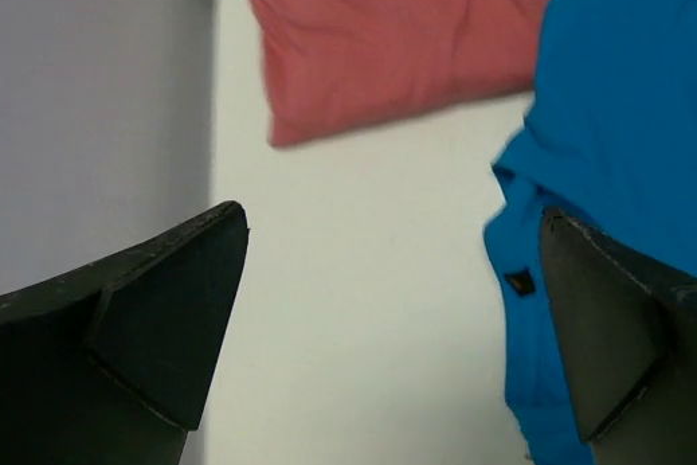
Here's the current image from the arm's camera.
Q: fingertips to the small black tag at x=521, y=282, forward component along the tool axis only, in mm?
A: 69 mm
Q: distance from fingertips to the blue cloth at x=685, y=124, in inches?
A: 10.7 in
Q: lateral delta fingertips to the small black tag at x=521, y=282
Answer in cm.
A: 7.7 cm to the right
